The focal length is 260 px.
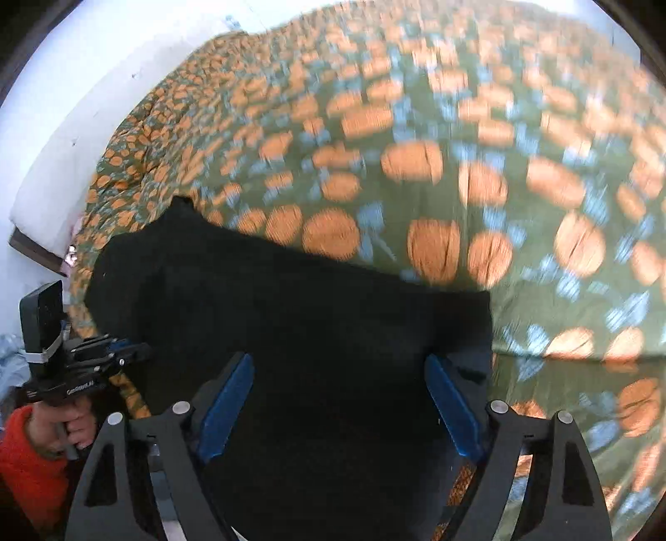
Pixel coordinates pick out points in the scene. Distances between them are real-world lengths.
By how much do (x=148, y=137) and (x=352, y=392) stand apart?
3.359 feet

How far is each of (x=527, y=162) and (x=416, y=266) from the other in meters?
0.118

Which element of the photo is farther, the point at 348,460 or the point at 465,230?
the point at 465,230

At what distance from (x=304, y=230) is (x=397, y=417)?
135 mm

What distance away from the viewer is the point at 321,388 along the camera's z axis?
0.127 meters

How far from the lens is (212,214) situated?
24.7 centimetres

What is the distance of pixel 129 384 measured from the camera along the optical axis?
0.239 m

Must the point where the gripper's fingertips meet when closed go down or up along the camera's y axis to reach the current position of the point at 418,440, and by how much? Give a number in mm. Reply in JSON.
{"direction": "down", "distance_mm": 35}

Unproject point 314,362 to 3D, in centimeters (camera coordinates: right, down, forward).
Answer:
(-1.2, 4.1, 13.5)

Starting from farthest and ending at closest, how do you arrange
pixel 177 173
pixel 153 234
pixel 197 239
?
pixel 177 173
pixel 153 234
pixel 197 239

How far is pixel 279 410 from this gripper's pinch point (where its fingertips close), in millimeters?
47

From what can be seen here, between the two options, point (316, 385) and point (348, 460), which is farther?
point (316, 385)

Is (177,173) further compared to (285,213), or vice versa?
(177,173)

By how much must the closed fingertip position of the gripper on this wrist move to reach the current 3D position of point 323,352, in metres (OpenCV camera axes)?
(-0.009, -0.001, 0.006)

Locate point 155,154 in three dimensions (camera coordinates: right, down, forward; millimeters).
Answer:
(-587, -427, 590)

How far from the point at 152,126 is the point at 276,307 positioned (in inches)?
38.69

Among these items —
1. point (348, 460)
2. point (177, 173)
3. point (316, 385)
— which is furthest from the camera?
point (177, 173)

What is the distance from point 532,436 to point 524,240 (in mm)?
104

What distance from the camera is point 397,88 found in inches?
8.46

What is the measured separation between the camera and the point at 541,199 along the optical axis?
0.374 feet

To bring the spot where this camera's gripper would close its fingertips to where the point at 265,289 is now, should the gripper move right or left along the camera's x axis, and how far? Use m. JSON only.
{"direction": "left", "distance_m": 0.049}

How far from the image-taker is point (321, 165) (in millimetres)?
212

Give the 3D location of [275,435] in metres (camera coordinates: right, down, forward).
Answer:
(-0.035, 0.084, 0.124)

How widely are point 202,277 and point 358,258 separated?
0.139 meters

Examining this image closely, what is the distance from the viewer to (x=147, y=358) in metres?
0.204

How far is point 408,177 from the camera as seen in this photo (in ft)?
0.522

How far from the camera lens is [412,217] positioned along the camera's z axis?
14.8 cm
